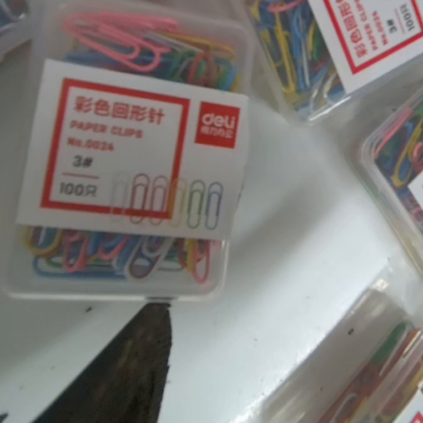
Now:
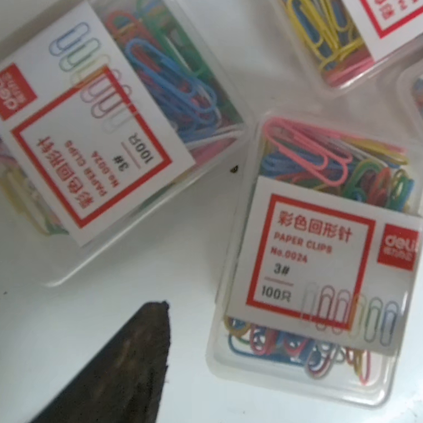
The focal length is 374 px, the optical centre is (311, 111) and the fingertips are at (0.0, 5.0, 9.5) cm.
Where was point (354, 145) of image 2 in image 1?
[172, 37]
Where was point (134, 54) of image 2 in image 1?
out of view
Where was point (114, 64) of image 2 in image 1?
out of view
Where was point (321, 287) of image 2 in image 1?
[132, 176]
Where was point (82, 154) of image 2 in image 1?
out of view
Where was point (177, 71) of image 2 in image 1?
out of view
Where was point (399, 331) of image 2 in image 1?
[227, 214]
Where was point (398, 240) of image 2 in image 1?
[216, 117]
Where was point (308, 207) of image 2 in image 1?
[110, 89]
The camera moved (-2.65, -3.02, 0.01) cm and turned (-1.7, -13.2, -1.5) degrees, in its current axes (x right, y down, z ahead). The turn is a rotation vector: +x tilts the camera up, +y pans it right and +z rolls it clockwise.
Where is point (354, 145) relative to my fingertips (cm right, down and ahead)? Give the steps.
Match in image 1: (172, 37)
Lens distortion: small
With the camera's turn undone = (172, 37) rotated by (1.7, 13.2, 1.5) degrees = (265, 27)
Disparity in y = 27 − 145 = -118 px
Pixels from centre = 27 − 111 = -84 px
Depth = (focal length × move down − pixels from centre × move ahead) ÷ disparity = (374 × (-3.02) − (-84) × 0.01) ÷ (-118) = (-1129.48 − (-0.84)) ÷ (-118) = -1128.64 ÷ (-118) = 9.6 cm
Right of the camera = (x − centre x) × depth ÷ focal length = (354 − 311) × 9.6 ÷ 374 = 1.1 cm
Down from the camera = (y − centre y) × depth ÷ focal length = (145 − 111) × 9.6 ÷ 374 = 0.9 cm
Offset = (right, down, depth) − fingertips = (1.1, 0.9, 9.6) − (0.0, 5.0, 9.5) = (1.1, -4.1, 0.1) cm
Between the fingers? no
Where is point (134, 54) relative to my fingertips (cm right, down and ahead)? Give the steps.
Match in image 1: out of view, so can't triangulate
Estimated depth ≈ 9.6 cm
Right of the camera = (x − centre x) × depth ÷ focal length = (134 − 311) × 9.6 ÷ 374 = -4.5 cm
Down from the camera = (y − centre y) × depth ÷ focal length = (54 − 111) × 9.6 ÷ 374 = -1.5 cm
Offset = (right, down, depth) − fingertips = (-4.5, -1.5, 9.6) − (0.0, 5.0, 9.5) = (-4.5, -6.5, 0.1) cm
Between the fingers? no
